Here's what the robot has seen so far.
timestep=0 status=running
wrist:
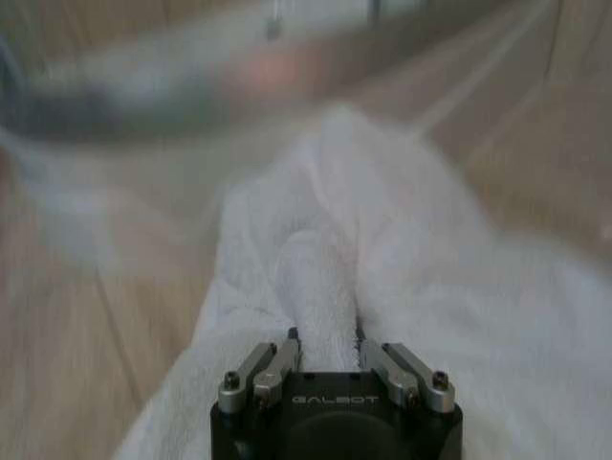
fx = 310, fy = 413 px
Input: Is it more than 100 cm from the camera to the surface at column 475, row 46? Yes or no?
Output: no
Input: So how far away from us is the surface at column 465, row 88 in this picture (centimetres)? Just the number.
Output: 51.6
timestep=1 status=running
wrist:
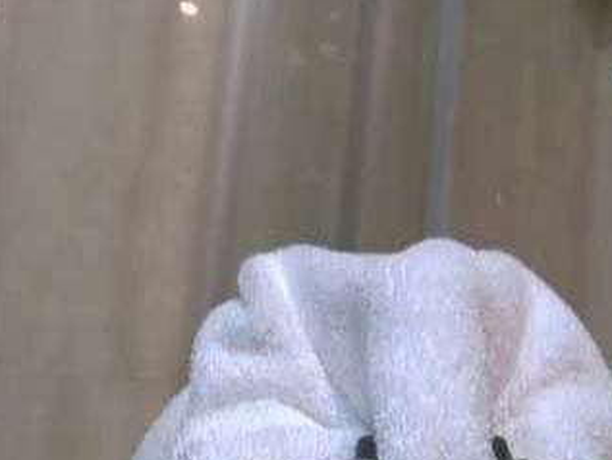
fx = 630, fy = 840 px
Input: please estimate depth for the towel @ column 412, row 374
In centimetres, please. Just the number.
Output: 19.9
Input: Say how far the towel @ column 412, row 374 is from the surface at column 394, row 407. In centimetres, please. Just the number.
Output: 1.0
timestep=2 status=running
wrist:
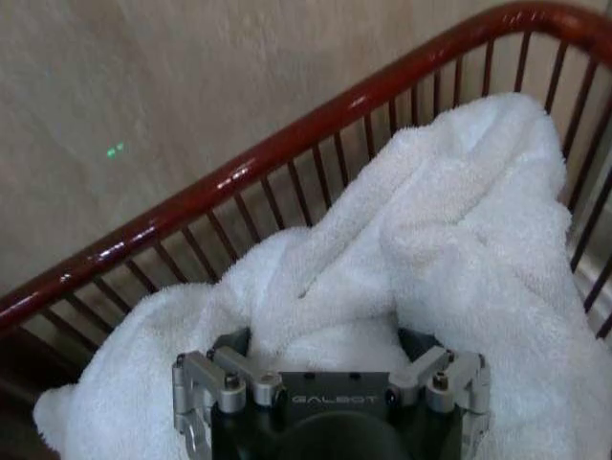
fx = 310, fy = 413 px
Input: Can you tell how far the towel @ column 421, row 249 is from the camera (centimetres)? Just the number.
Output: 15.5
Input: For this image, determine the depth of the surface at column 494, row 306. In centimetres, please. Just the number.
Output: 14.0
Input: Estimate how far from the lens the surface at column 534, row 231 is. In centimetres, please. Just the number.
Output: 14.6
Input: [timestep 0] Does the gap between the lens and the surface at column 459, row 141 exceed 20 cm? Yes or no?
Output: yes
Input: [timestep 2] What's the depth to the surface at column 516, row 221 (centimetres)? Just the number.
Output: 14.9
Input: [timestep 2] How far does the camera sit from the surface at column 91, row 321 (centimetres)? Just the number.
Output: 20.8
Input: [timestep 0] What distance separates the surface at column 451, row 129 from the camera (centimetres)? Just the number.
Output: 51.8
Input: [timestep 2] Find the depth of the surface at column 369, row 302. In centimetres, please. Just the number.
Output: 16.6
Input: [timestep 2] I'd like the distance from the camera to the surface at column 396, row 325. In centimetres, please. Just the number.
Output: 17.1
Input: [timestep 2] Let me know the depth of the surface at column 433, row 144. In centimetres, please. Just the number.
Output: 16.7
